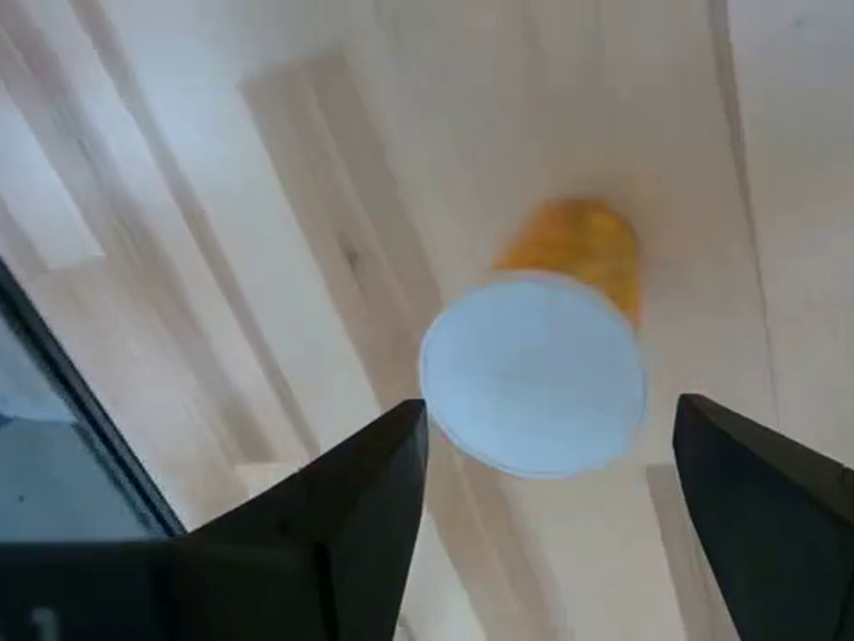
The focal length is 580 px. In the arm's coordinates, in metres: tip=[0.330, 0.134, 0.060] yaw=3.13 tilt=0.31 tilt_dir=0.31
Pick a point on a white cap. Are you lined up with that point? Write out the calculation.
White cap: pixel (532, 371)
Where the gripper would land: (556, 415)
Gap right in the picture ≈ -0.005 m
Gap up in the picture ≈ 0.009 m
Picture right, in the arm's axes = (cos(yaw), sin(yaw)) = (cos(3.13), sin(3.13)) = (-1.000, 0.012)
Picture up, in the arm's axes = (-sin(yaw), cos(yaw)) = (-0.012, -1.000)
Move = gap right × picture right + gap up × picture up = -0.005 × (-1.000, 0.012) + 0.009 × (-0.012, -1.000) = (0.005, -0.009) m
Target = tip + move = (0.330, 0.134) + (0.005, -0.009) = (0.335, 0.125) m
Length of the move = √(0.005² + (-0.009)²) = 0.010 m
Lined up (within 0.02 m)? 0.010 < 0.02, so yes
